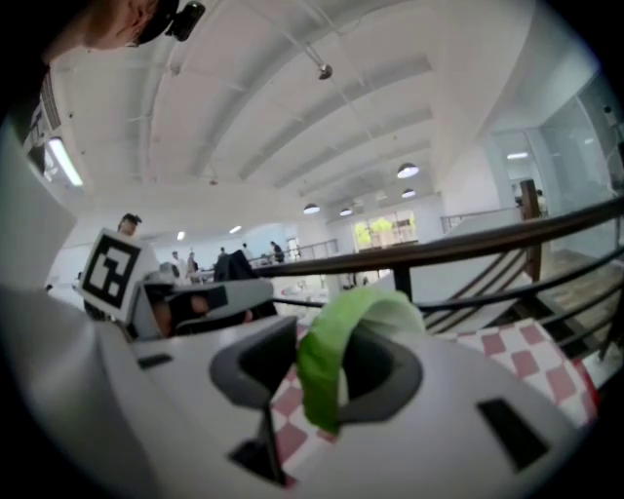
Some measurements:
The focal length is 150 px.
Query: What's the camera's distance to point (255, 344) in centimetres?
Result: 6.3 cm.
Query: What's the camera's distance to point (235, 270) in centimetres?
Result: 64.5 cm.
Query: What's the camera's distance to the vegetable at (331, 361) in centimetres?
Result: 7.7 cm.
Query: What's the camera's distance to point (351, 114) in centimetres?
Result: 262.7 cm.
Query: What's the camera's distance to point (236, 272) in centimetres?
Result: 64.2 cm.
